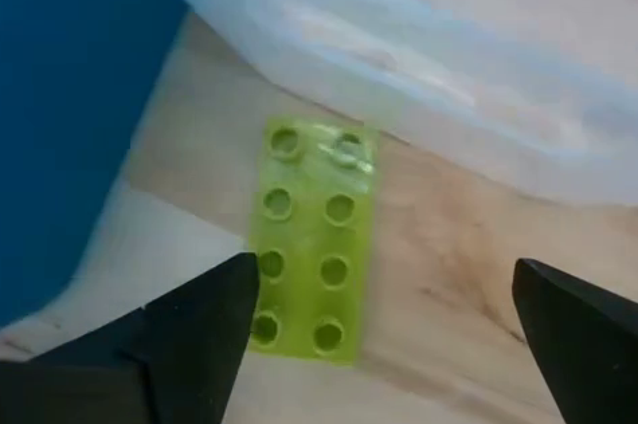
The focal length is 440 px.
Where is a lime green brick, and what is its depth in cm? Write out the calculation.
Pixel: (310, 236)
Opposite edges: (298, 356), (322, 124)
Size in the image = √((322 − 298)² + (356 − 124)²) = 233 px
True size ≈ 6.4 cm
Depth = focal length × true size / size in the image = 440 × 6.4 / 233 = 12.1 cm
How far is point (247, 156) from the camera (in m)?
0.13
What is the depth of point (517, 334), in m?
0.12
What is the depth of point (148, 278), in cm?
12.6
